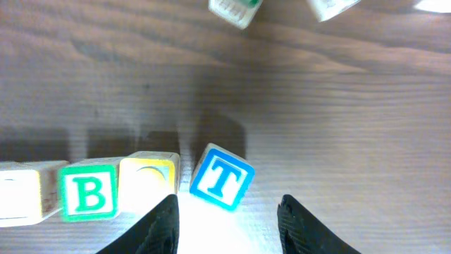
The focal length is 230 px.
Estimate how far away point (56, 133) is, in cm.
15.2
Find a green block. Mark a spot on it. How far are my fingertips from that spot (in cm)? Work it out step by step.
Where the fingertips would meet: pixel (225, 208), depth ≈ 9.5 cm
Green block: pixel (88, 182), depth ≈ 12.6 cm
Forward = object depth - fingertip depth = 12.6 - 9.5 = 3.1 cm
Right of the fingertips ≈ -7.6 cm
Down from the fingertips ≈ -0.3 cm
Distance = √(forward² + right² + down²) = √(3.1² + (-7.6)² + (-0.3)²) = 8.2 cm
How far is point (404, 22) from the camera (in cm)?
17.8
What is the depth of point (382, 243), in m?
0.181
